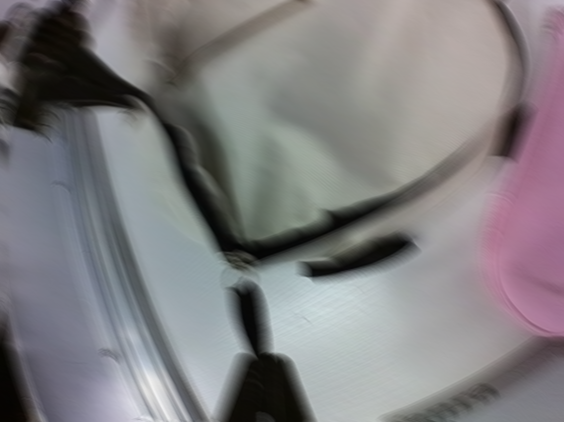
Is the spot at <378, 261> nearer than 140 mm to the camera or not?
no
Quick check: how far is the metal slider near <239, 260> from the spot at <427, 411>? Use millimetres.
160
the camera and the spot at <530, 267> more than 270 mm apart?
no
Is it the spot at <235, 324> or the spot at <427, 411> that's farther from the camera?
spot at <235, 324>
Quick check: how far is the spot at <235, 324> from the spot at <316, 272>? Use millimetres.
87
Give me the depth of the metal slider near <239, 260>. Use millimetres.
168
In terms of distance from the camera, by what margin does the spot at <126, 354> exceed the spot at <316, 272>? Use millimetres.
75
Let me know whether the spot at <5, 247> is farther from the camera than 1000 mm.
no
